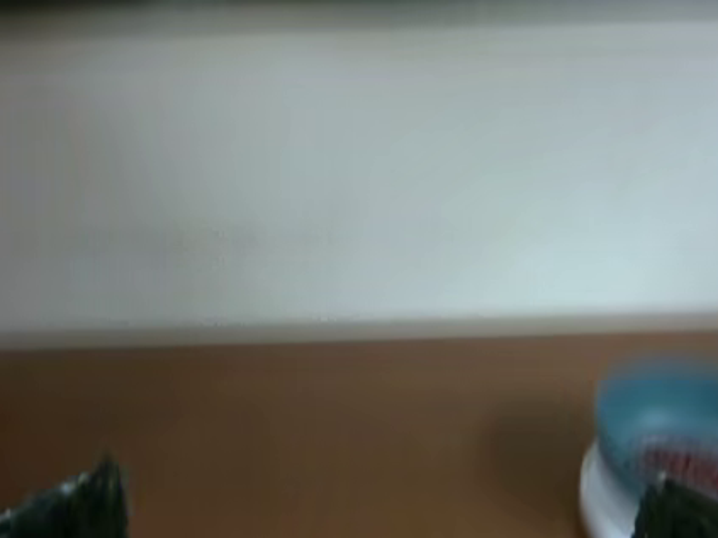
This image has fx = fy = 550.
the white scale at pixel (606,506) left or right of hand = right
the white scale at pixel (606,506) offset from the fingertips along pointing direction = 0.260 m
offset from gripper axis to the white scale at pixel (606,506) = 0.177 m right, 0.272 m down
